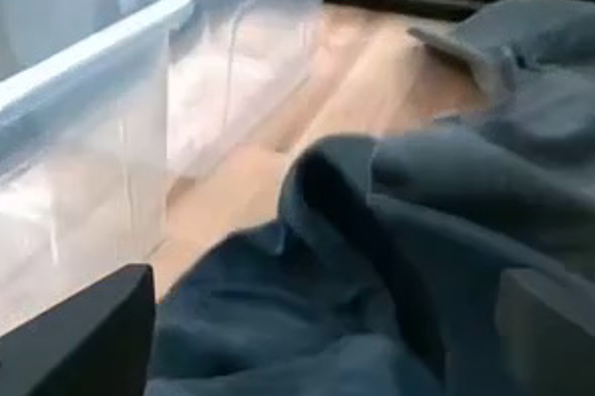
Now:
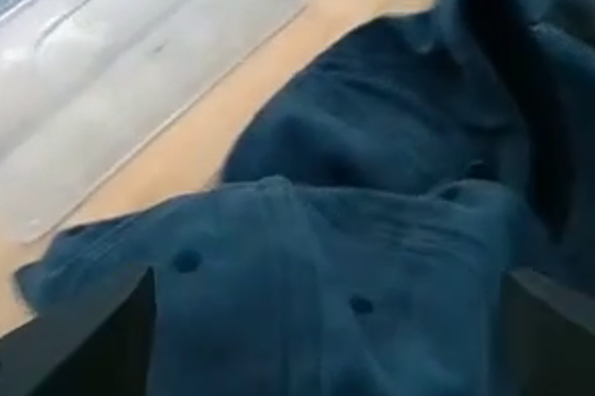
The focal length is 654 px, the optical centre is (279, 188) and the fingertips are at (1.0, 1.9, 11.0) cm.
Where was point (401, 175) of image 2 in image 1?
[281, 355]
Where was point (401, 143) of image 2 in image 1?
[276, 331]
